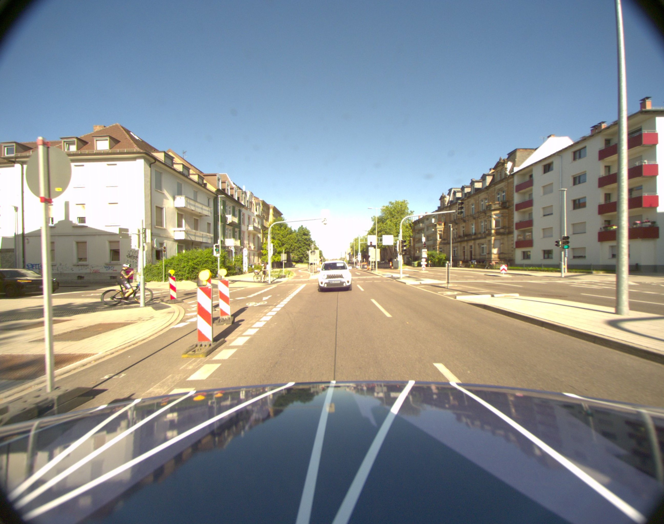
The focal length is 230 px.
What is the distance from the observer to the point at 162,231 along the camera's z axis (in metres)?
23.0

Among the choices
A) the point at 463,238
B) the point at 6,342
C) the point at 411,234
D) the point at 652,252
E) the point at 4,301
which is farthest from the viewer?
the point at 411,234

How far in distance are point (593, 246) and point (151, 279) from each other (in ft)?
143

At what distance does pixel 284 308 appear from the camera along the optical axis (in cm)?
894

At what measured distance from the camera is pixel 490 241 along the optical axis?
124 feet

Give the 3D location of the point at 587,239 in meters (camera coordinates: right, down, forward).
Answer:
(27.23, -2.70, 25.01)

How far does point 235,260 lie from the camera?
3379cm

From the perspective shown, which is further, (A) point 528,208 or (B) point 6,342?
(A) point 528,208

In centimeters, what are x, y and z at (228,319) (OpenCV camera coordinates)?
(-293, 154, 649)

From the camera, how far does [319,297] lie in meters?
11.3

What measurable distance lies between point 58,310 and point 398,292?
14846mm

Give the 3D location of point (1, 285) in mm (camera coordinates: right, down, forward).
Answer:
(-18949, 1179, 13324)

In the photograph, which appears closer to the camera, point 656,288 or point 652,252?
point 656,288

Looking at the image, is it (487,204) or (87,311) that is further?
(487,204)

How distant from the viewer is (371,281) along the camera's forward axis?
18906 millimetres

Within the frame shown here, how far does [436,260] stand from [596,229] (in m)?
32.0

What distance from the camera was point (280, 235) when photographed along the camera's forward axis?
54.2 meters

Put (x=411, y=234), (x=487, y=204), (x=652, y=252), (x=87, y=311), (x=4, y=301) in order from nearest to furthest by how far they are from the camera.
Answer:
(x=87, y=311), (x=4, y=301), (x=652, y=252), (x=487, y=204), (x=411, y=234)

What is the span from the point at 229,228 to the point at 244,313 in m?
34.0

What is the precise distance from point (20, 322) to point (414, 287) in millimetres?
16258

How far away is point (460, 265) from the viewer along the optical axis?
44.0 metres

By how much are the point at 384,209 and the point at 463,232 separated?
26.9 m

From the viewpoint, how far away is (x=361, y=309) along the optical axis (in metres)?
8.23
